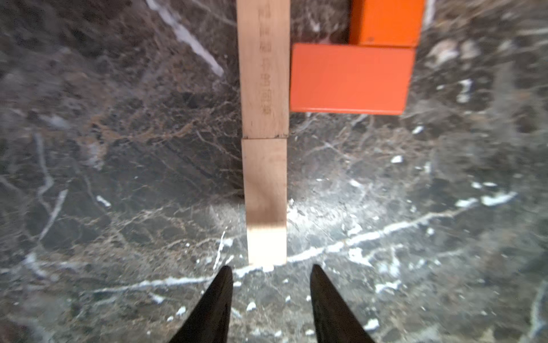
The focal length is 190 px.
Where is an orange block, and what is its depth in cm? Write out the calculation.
Position in the image: (345, 79)
Edges: (291, 77), (409, 81)
Size in the image = sqrt((409 - 291)^2 + (81 - 77)^2) = 118 px
True size ≈ 6.0 cm
Distance from the camera = focal length * true size / size in the image = 190 * 6.0 / 118 = 9.7 cm
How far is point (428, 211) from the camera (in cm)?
13.3
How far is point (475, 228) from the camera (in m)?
0.137
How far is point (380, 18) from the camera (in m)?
0.090
